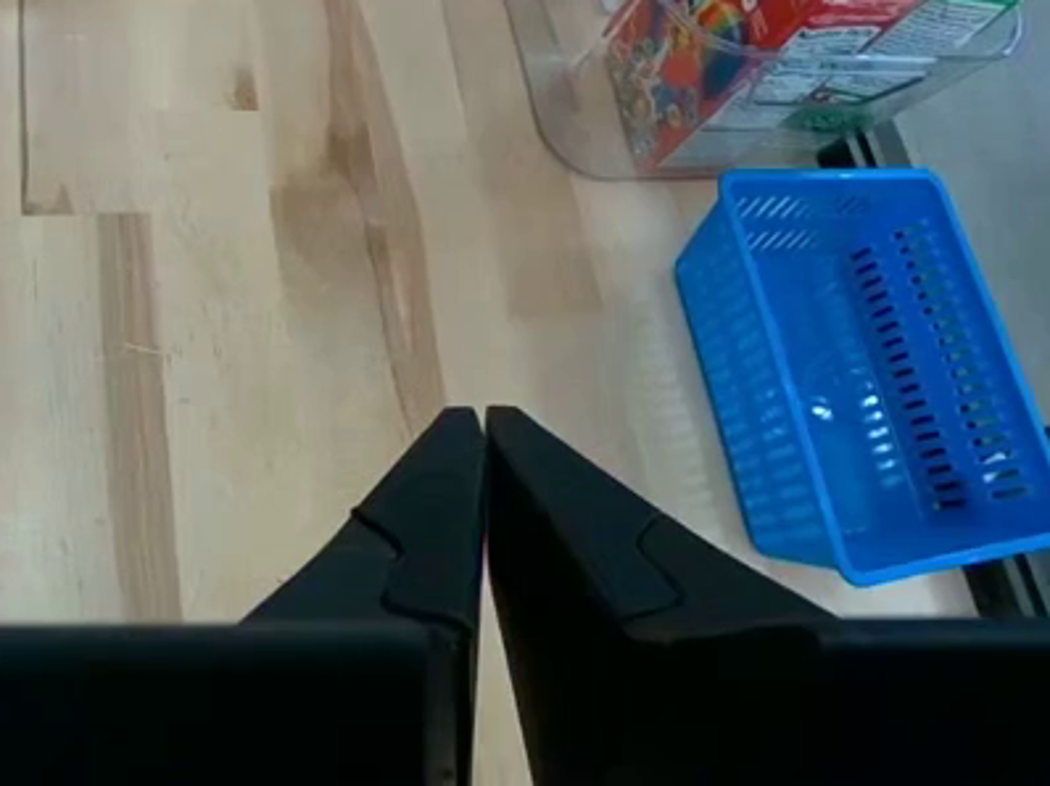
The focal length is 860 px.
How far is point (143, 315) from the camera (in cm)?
30.0
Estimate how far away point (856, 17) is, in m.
0.292
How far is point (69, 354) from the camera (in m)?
0.288
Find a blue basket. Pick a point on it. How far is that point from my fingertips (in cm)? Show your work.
Where the fingertips would meet: at (501, 457), depth ≈ 10.9 cm
Blue basket: at (900, 483), depth ≈ 36.2 cm
Forward = object depth − fingertip depth = 36.2 − 10.9 = 25.3 cm
Right of the fingertips ≈ 19.4 cm
Down from the fingertips ≈ 5.5 cm
Distance = √(forward² + right² + down²) = √(25.3² + 19.4² + 5.5²) = 32.4 cm
